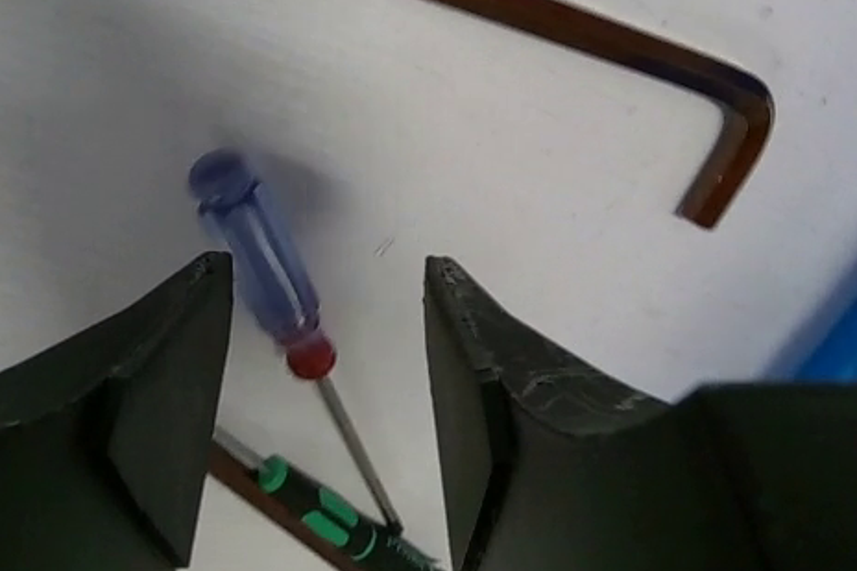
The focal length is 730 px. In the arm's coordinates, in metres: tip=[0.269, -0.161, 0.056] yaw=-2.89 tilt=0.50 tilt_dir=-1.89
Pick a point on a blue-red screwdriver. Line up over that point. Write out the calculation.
Blue-red screwdriver: pixel (259, 270)
Where the gripper would land: (284, 181)
Gap right in the picture ≈ -0.009 m
Gap up in the picture ≈ -0.022 m
Picture right, in the arm's axes = (cos(yaw), sin(yaw)) = (cos(-2.89), sin(-2.89)) = (-0.969, -0.249)
Picture up, in the arm's axes = (-sin(yaw), cos(yaw)) = (0.249, -0.969)
Move = gap right · picture right + gap up · picture up = -0.009 · (-0.969, -0.249) + (-0.022) · (0.249, -0.969) = (0.003, 0.024) m
Target = tip + move = (0.269, -0.161) + (0.003, 0.024) = (0.272, -0.137) m
Distance to move = √(0.003² + 0.024²) = 0.024 m
Lined up before the move (within 0.02 m)? 0.024 ≥ 0.02, so no
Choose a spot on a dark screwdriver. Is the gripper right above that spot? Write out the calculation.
Dark screwdriver: pixel (351, 538)
Where the gripper would land: (284, 181)
Gap right in the picture ≈ 0.016 m
Gap up in the picture ≈ -0.137 m
Picture right, in the arm's axes = (cos(yaw), sin(yaw)) = (cos(-2.89), sin(-2.89)) = (-0.969, -0.249)
Picture up, in the arm's axes = (-sin(yaw), cos(yaw)) = (0.249, -0.969)
Move = gap right · picture right + gap up · picture up = 0.016 · (-0.969, -0.249) + (-0.137) · (0.249, -0.969) = (-0.050, 0.129) m
Target = tip + move = (0.269, -0.161) + (-0.050, 0.129) = (0.219, -0.032) m
Distance to move = √((-0.050)² + 0.129²) = 0.138 m
Lined up (within 0.02 m)? 0.138 ≥ 0.02, so no
